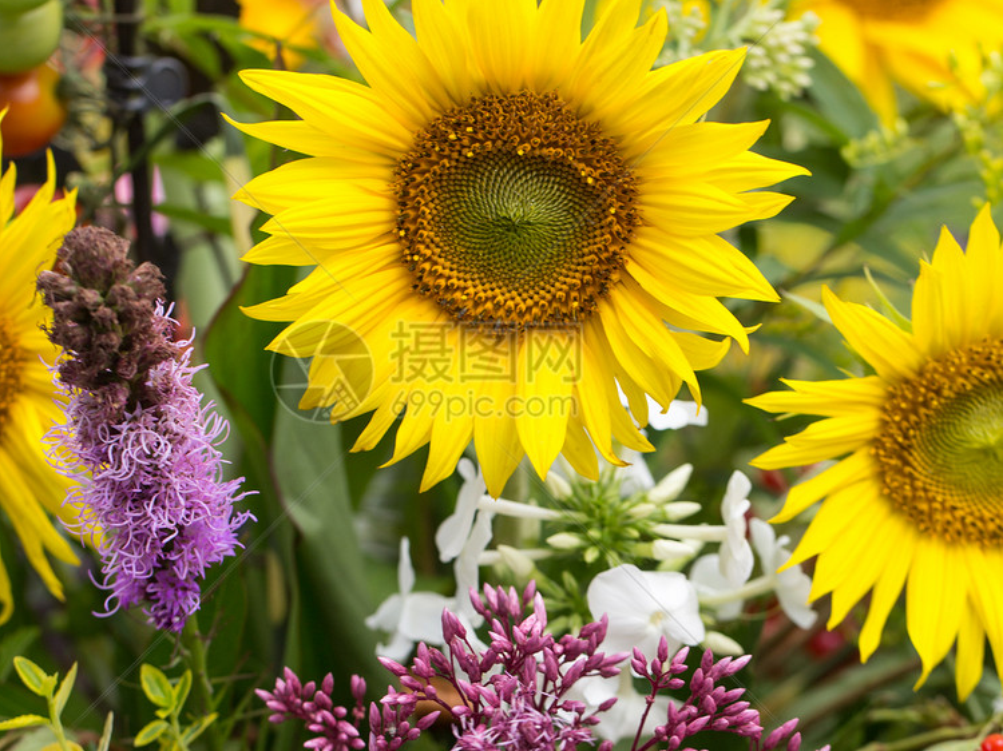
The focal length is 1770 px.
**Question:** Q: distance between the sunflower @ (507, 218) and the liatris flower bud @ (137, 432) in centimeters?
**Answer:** 10.7 cm.

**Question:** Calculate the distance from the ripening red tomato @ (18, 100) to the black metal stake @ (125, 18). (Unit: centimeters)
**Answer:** 3.9 cm.

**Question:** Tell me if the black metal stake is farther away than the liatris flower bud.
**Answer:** Yes.

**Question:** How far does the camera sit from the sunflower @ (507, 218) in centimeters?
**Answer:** 41.3 cm.

